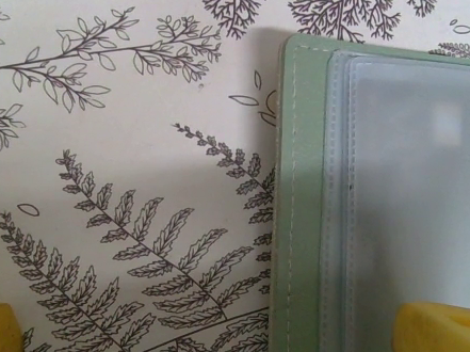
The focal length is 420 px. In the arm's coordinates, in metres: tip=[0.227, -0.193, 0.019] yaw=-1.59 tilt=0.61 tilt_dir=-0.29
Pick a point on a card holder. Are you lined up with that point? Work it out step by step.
Card holder: pixel (405, 165)
Where the gripper would land if lowered vertically: (213, 311)
Gap right in the image ≈ 0.048 m
Gap up in the image ≈ 0.036 m
Image right, in the arm's axes = (cos(yaw), sin(yaw)) = (cos(-1.59), sin(-1.59)) = (-0.019, -1.000)
Image up, in the arm's axes = (-sin(yaw), cos(yaw)) = (1.000, -0.019)
Move = gap right × image right + gap up × image up = 0.048 × (-0.019, -1.000) + 0.036 × (1.000, -0.019) = (0.035, -0.049) m
New position = tip + move = (0.227, -0.193) + (0.035, -0.049) = (0.262, -0.242) m
Length of the move = √(0.035² + (-0.049)²) = 0.060 m
Lined up (within 0.02 m)? 0.060 ≥ 0.02, so no
